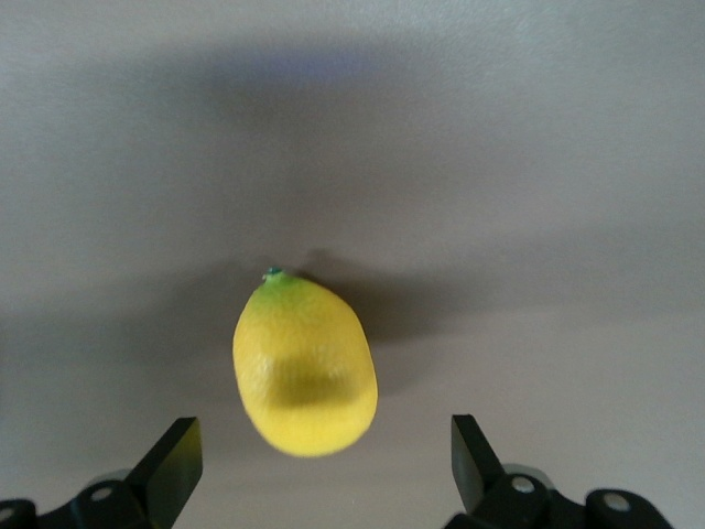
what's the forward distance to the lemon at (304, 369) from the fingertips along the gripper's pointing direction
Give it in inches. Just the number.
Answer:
0.6
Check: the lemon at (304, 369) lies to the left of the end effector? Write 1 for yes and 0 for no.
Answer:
1
